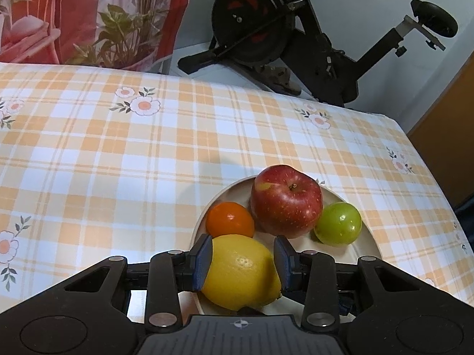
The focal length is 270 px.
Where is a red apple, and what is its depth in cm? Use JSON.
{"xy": [286, 202], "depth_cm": 21.2}
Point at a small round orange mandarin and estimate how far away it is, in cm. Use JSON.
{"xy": [226, 218], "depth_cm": 21.0}
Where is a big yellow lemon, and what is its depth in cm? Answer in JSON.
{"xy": [242, 275], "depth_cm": 15.3}
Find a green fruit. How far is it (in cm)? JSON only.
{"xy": [339, 223], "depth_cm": 23.7}
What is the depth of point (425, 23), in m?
0.700
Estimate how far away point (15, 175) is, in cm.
19.5
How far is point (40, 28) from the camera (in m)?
0.380
